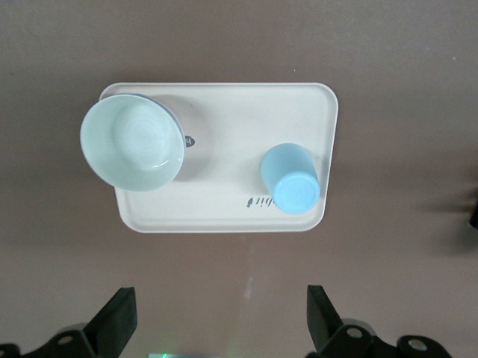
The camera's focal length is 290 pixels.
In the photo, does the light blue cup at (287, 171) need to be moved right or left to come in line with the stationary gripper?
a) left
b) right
a
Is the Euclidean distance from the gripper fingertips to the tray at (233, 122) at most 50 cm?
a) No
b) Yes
b
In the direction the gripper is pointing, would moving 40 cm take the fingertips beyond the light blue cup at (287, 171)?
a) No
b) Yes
b
